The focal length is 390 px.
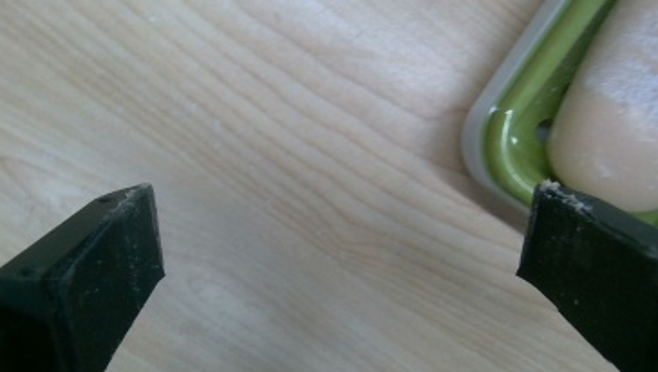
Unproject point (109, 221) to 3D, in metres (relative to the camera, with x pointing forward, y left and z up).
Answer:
(0.072, 0.041, -0.007)

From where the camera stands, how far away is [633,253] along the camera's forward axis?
2.69 inches

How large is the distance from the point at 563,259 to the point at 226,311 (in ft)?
0.460

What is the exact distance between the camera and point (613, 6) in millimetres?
133

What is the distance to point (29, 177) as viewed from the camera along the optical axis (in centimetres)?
16.9

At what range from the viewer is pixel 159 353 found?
7.11 inches

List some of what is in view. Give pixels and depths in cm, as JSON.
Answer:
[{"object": "soap", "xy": [635, 107], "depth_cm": 12.9}, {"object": "table", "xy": [253, 107], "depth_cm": 16.4}]

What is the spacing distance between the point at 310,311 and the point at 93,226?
4.82 inches

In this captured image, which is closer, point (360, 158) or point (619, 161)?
point (619, 161)

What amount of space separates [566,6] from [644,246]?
0.101 m

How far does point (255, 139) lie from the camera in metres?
0.166

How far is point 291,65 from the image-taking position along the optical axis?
0.161 metres

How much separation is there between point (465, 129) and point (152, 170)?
130 millimetres

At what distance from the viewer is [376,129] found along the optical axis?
0.165 m

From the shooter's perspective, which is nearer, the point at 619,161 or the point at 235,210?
the point at 619,161

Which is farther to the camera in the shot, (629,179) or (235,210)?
(235,210)

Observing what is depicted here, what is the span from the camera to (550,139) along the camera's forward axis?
140 mm

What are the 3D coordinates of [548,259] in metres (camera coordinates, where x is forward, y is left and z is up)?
(0.088, -0.049, -0.016)
